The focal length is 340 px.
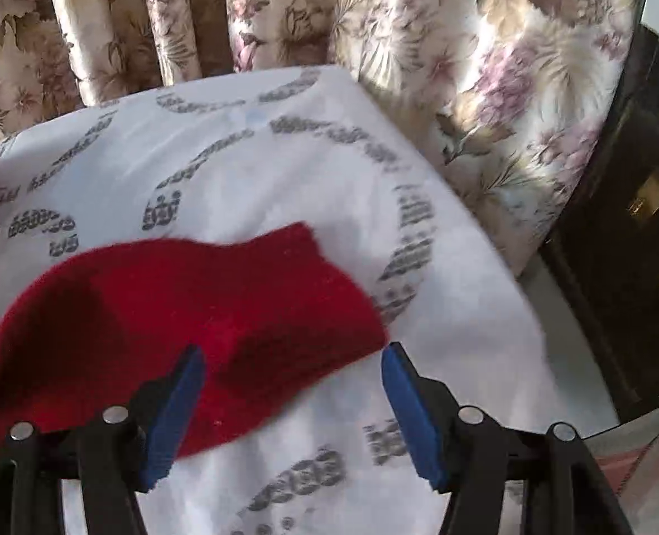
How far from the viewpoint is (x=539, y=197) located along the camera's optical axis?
0.41m

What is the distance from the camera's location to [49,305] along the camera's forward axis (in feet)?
0.39

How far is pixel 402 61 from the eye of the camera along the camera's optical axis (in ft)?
0.98

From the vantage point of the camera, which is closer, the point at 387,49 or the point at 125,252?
the point at 125,252

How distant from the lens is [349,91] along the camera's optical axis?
27.3 centimetres

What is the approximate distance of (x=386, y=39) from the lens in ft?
0.95

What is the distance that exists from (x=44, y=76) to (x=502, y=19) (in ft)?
2.07

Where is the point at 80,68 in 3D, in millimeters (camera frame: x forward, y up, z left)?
(288, 249, 303)

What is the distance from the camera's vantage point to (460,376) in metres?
0.14

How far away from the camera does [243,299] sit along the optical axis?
0.14 m

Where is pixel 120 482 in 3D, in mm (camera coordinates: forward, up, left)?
(48, -43, 39)

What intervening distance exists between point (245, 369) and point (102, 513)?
0.09 m

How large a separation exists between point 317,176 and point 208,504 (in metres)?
0.18

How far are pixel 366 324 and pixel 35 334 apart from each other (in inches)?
6.05

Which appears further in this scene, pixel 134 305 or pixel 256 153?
pixel 256 153

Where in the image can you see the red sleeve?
(202, 303)

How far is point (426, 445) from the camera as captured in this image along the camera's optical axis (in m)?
0.08
